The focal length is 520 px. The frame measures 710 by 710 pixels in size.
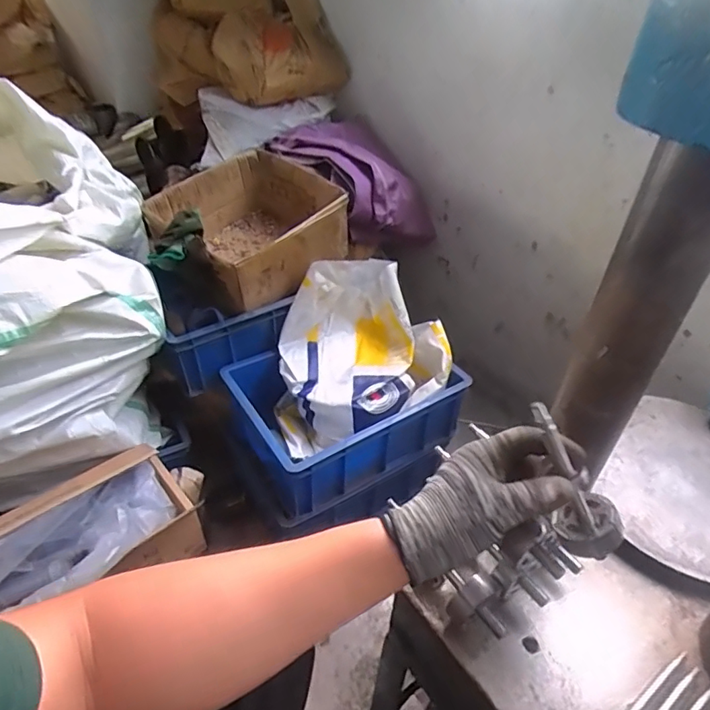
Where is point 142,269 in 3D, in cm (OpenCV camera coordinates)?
(-36.6, -14.7, 89.5)

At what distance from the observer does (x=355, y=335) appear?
1.057 meters

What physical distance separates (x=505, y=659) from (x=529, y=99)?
3.277ft

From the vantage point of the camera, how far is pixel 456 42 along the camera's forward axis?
1.073 metres

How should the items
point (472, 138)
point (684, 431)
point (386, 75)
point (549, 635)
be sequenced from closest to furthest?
point (549, 635) → point (684, 431) → point (472, 138) → point (386, 75)

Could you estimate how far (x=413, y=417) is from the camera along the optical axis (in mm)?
927

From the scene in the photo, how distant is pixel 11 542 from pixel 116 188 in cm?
60.9

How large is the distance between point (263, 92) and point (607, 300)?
1.118m

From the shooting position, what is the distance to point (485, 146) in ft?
3.760

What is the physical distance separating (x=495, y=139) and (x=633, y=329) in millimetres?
863

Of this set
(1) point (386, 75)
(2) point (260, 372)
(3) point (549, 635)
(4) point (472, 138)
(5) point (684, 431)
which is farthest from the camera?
(1) point (386, 75)

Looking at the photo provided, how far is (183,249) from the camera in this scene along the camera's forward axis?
0.892 m

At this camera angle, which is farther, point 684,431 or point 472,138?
point 472,138

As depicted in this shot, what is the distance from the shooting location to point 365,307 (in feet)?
3.531

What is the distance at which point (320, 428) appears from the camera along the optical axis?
970 millimetres

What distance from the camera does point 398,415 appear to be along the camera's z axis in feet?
2.979

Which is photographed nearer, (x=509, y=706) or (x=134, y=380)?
(x=509, y=706)

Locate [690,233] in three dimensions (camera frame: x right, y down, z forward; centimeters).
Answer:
(22.3, -8.1, 34.5)

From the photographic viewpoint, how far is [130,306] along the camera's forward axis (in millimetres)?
836

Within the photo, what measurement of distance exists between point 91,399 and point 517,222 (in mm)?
934

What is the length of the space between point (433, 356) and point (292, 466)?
1.126ft

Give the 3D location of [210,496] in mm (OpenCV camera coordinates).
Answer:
(-291, 285, 1045)

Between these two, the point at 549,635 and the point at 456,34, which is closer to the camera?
the point at 549,635
